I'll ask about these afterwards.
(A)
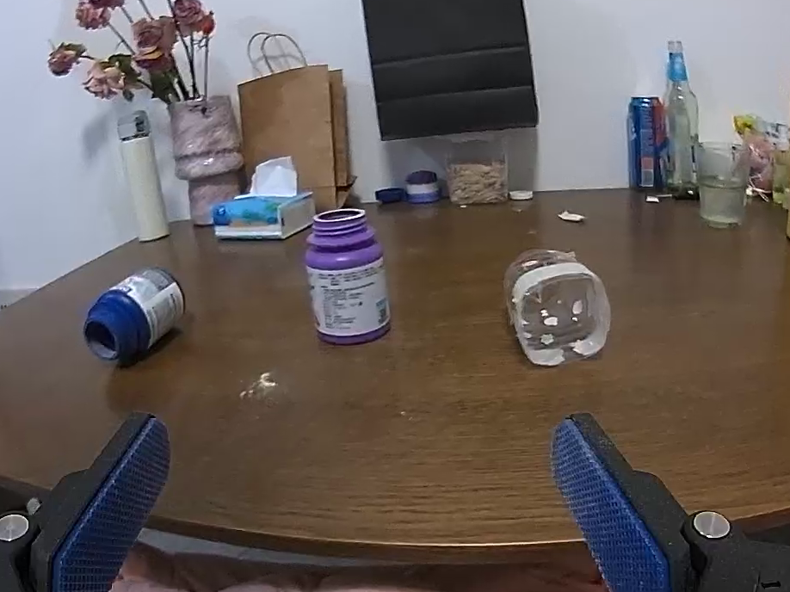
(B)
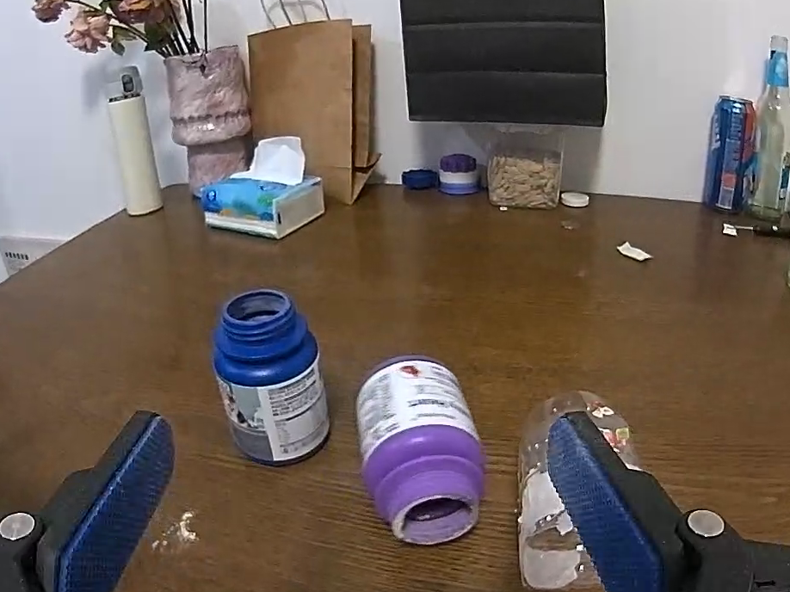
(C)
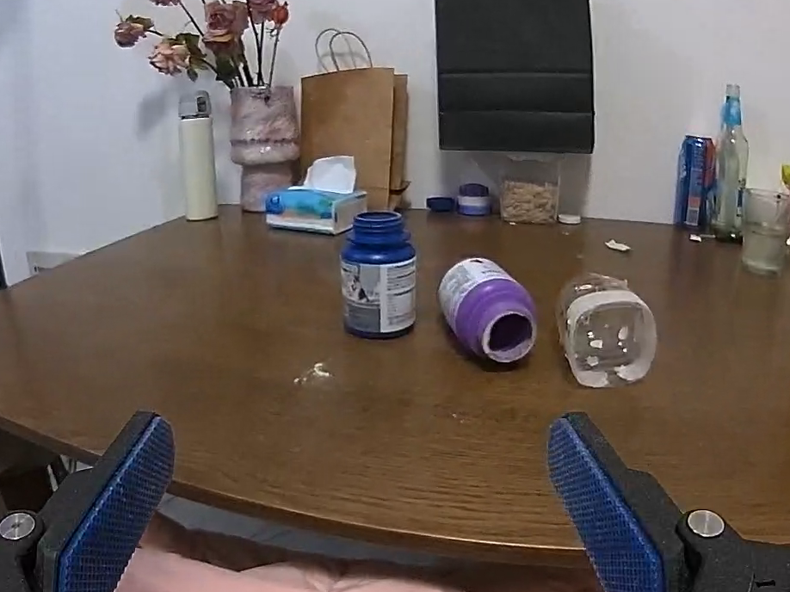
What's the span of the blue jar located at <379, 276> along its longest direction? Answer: 10.2 centimeters.
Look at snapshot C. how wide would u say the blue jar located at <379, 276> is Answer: 6.1 centimeters.
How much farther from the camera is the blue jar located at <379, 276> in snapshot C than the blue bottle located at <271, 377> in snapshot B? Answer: 13.8 centimeters.
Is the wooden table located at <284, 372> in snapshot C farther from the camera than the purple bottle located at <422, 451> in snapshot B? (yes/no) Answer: Yes.
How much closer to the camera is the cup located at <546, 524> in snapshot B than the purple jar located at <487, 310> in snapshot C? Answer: 16.6 centimeters.
